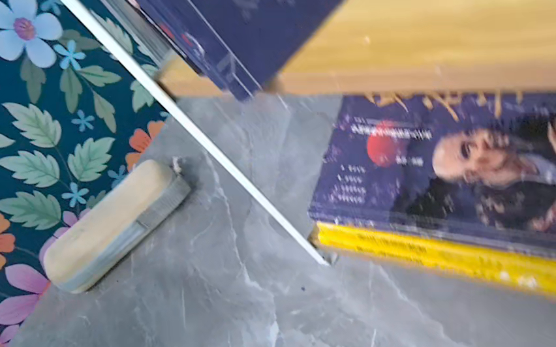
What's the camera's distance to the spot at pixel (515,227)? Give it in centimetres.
24.2
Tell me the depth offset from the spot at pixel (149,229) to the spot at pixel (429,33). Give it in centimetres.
-39.8
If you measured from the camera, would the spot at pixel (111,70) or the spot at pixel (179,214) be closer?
spot at pixel (179,214)
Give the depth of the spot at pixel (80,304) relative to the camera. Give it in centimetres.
57.8
